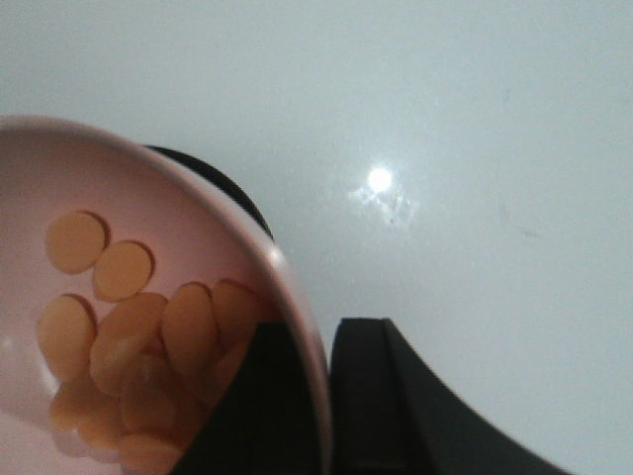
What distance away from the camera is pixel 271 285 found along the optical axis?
0.13 meters

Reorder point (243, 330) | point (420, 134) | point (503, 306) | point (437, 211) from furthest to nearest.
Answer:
point (420, 134) → point (437, 211) → point (503, 306) → point (243, 330)

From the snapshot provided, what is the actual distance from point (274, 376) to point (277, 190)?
0.848 ft

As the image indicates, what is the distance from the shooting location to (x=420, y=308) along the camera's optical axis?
12.18 inches

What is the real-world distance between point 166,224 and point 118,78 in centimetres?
29.3

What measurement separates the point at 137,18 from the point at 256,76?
0.12 metres

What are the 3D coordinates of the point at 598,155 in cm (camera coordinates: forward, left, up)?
(34.8, -20.2, 5.0)

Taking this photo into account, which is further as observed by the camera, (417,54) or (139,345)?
(417,54)

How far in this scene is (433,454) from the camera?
0.07 meters

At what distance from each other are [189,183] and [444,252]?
229 mm

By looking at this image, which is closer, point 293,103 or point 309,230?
point 309,230

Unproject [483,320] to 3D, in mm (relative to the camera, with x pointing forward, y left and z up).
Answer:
(305, -106, -59)

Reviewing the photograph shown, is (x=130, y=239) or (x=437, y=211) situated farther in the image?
(x=437, y=211)

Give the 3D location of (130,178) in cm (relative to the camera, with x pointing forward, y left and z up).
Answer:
(13.4, 5.0, 1.3)

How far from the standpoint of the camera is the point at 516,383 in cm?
29.0

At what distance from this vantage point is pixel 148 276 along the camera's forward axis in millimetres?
150

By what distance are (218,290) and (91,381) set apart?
0.05 metres

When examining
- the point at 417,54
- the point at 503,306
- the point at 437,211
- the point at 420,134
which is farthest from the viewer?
the point at 417,54

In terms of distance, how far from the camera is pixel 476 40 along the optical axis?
1.285 feet

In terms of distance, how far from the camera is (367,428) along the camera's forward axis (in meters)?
0.08

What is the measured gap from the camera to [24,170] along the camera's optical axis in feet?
0.42

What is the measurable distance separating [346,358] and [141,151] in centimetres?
7.5

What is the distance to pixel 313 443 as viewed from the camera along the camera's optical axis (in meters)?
0.07
